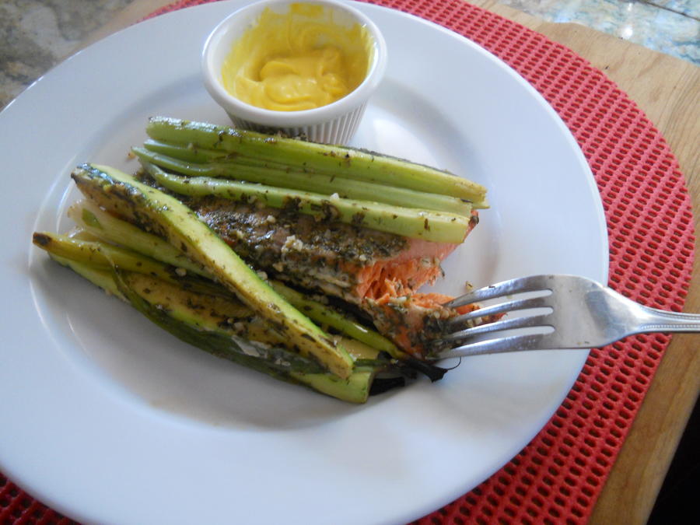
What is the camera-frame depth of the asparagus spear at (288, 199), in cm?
29.7
